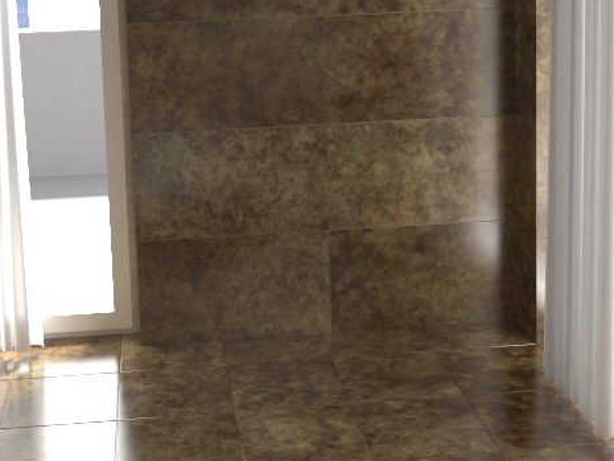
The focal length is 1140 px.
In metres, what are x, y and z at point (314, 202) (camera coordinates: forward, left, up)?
(3.81, -0.02, 0.10)

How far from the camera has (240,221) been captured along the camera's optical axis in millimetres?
3789

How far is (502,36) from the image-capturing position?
12.3 ft

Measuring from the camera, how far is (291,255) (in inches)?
151

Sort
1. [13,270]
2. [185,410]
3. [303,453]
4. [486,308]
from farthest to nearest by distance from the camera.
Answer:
[486,308]
[13,270]
[185,410]
[303,453]

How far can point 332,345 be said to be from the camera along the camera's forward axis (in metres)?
3.85

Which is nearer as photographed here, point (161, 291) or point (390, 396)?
point (390, 396)

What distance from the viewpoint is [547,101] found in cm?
361

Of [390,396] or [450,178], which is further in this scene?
[450,178]

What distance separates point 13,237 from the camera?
364 centimetres

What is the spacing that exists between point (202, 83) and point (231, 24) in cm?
21

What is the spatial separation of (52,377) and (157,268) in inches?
18.6

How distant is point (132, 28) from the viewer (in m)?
3.56

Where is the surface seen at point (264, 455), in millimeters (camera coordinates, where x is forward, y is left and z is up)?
(3146, 115, -579)

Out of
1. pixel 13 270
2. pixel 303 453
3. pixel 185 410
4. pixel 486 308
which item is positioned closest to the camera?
pixel 303 453

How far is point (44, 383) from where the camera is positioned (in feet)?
11.8

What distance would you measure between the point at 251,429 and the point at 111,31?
1331mm

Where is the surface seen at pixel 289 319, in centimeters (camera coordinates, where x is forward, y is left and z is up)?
(391, 6, -29)

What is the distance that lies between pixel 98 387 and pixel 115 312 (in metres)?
0.42

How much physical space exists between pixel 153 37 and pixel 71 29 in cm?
264

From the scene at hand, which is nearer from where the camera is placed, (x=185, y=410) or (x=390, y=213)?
(x=185, y=410)

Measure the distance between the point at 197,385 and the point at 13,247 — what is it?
73 cm

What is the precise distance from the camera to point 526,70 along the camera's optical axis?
3669 millimetres
